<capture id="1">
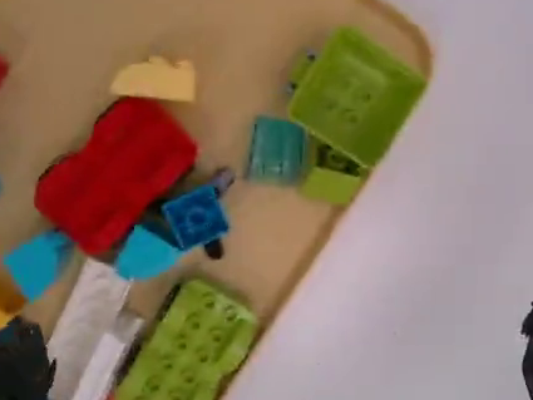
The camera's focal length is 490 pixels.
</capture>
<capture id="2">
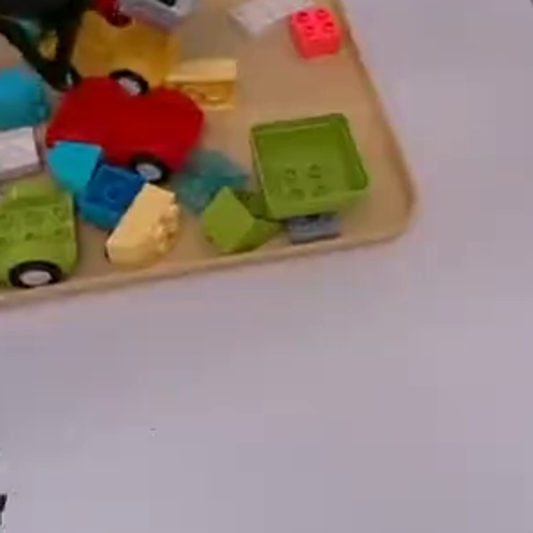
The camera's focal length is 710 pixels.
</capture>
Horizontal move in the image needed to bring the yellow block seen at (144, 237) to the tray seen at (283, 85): right.
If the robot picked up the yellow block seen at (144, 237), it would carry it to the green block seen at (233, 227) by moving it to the right in the frame.
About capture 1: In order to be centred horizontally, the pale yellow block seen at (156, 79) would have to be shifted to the right.
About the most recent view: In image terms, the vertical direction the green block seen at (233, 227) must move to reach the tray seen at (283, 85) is up.
